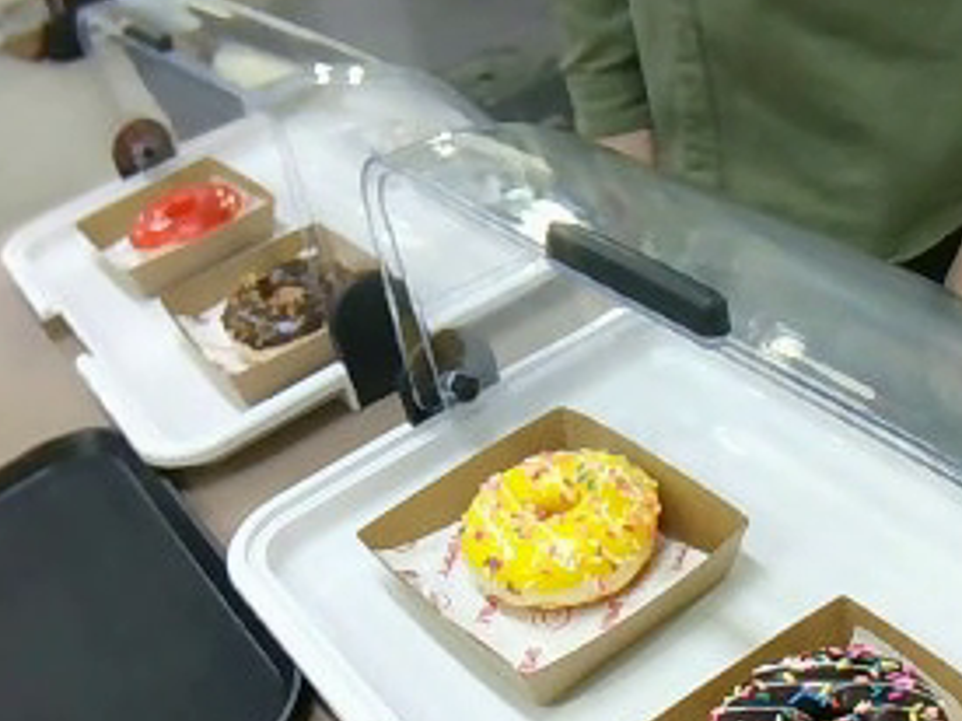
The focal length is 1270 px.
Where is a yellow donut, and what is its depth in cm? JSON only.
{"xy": [557, 526], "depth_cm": 56.8}
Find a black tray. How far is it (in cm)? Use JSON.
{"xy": [29, 673], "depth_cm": 60.8}
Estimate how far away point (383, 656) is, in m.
0.563
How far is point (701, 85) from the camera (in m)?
0.745
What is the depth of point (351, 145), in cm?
62.6
